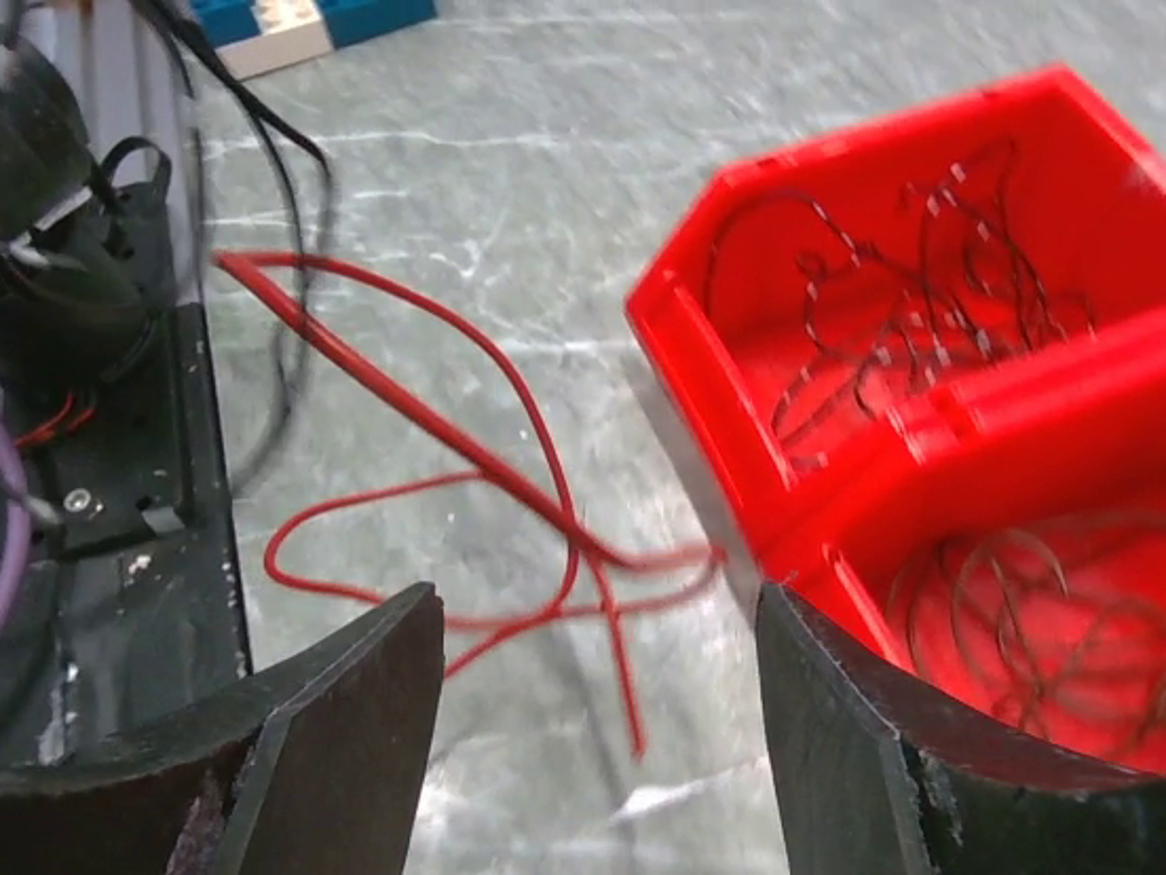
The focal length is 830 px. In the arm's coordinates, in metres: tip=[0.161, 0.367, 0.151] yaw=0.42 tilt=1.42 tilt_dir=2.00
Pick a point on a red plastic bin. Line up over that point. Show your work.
Red plastic bin: pixel (1122, 244)
Spot straight below the gripper: (644, 781)
Gap right in the picture ~ 0.173 m
Gap up in the picture ~ 0.170 m
Picture right, in the arm's axes = (cos(yaw), sin(yaw)) = (cos(0.42), sin(0.42)) = (0.913, 0.408)
Picture up, in the arm's axes = (-sin(yaw), cos(yaw)) = (-0.408, 0.913)
Move = gap right * picture right + gap up * picture up = 0.173 * (0.913, 0.408) + 0.170 * (-0.408, 0.913) = (0.089, 0.226) m
Goal = tip + move = (0.161, 0.367) + (0.089, 0.226) = (0.250, 0.593) m
Distance to move = sqrt(0.089**2 + 0.226**2) = 0.243 m
Lined up before the move (within 0.02 m)? 0.243 >= 0.02, so no
